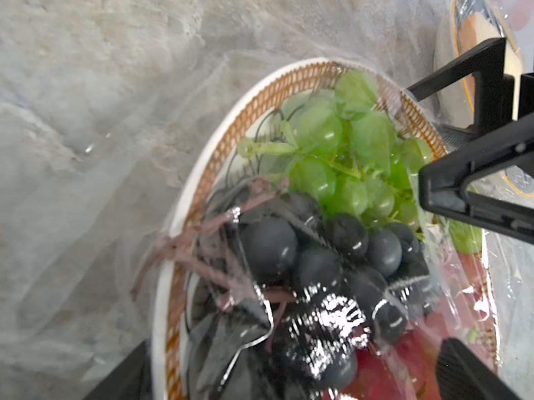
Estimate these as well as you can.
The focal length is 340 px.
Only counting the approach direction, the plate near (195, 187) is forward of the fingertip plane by 1.8 cm.
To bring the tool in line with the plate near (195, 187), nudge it left.
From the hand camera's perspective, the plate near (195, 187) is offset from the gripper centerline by 3.9 cm up.
